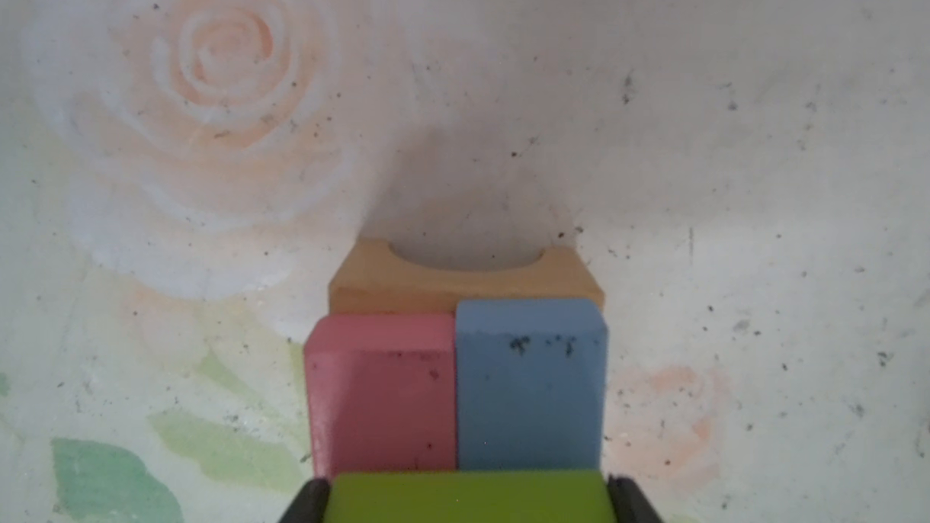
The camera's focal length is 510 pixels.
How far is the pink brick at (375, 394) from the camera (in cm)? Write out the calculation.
True size ≈ 2.8 cm
Edges: (307, 396), (455, 392)
Size in pixels = √((455 − 307)² + (396 − 392)²) = 148 px
Distance = focal length × true size ÷ size in pixels = 510 × 2.8 ÷ 148 = 9.6 cm
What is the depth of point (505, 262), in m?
0.139
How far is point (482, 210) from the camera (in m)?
0.135
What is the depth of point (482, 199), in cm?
13.4
